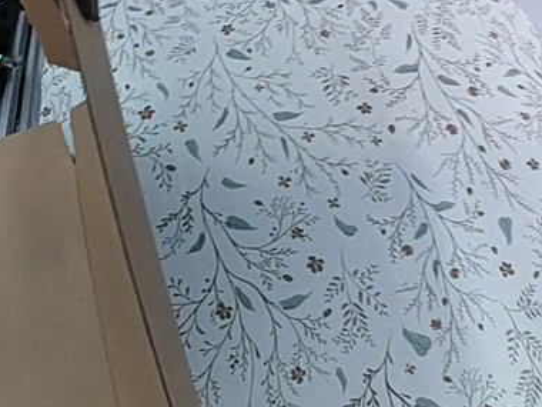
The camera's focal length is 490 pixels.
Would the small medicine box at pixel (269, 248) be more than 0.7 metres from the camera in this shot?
No small medicine box in this image
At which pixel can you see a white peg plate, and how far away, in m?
White peg plate not found
